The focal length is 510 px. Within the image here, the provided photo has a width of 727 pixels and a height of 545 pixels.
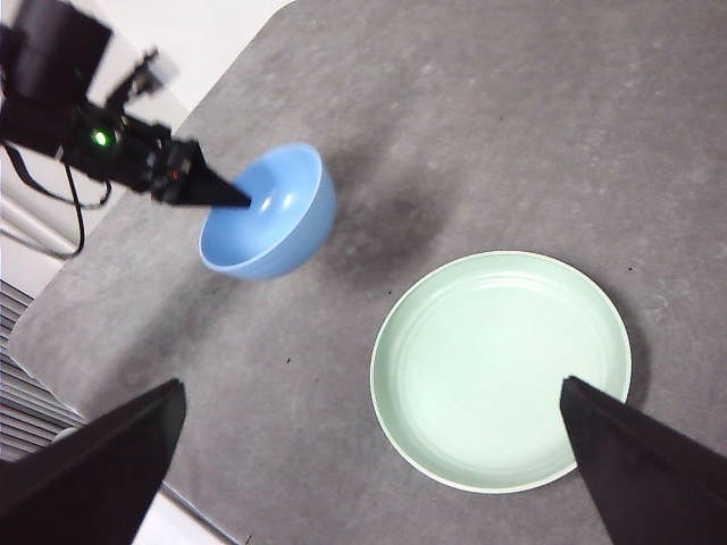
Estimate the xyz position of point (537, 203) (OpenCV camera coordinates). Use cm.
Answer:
(15.6, -6.4, 48.5)

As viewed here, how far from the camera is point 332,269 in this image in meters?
0.546

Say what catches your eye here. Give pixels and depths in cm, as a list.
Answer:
- plate (501, 369): 40.5 cm
- bowl (273, 216): 51.0 cm

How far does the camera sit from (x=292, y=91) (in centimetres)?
78.3

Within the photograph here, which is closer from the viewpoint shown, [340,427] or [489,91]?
[340,427]

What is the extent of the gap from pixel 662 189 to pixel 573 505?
273 mm

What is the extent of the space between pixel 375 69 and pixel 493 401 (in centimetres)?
51.3

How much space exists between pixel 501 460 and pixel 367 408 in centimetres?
12.1

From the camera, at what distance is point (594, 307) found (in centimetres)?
38.8

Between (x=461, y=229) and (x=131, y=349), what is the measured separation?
1.339ft

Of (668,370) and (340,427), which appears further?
(340,427)

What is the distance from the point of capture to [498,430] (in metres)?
0.382

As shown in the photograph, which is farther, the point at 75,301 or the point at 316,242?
the point at 75,301

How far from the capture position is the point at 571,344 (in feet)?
1.291

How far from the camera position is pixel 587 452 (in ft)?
0.355

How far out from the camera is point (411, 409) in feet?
1.364

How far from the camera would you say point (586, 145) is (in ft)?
1.637

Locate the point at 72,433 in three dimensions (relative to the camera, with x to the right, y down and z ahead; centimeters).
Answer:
(-5.5, 3.0, 9.4)
